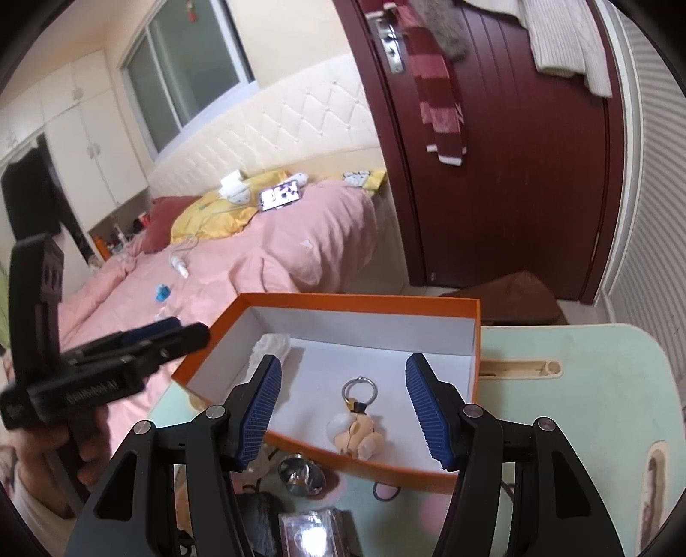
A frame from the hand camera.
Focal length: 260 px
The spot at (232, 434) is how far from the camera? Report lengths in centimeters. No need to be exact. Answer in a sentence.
The spot at (232, 434) has a depth from the camera of 6 cm.
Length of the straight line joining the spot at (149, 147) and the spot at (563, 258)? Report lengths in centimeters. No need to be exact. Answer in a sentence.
A string stretched from the spot at (149, 147) to the spot at (563, 258) would measure 238 cm.
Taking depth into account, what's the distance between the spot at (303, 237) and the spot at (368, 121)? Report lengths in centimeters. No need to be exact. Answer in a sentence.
The distance from the spot at (303, 237) to the spot at (368, 121) is 45 cm.
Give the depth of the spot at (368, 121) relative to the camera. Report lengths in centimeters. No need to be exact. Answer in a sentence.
Seen from the camera, the spot at (368, 121) lies at a depth of 70 cm.
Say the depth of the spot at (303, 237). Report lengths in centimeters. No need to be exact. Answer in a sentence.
From where the picture was taken, the spot at (303, 237) is about 60 cm away.
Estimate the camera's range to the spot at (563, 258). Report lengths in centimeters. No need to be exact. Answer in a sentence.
Judging by eye, the spot at (563, 258) is 66 cm from the camera.
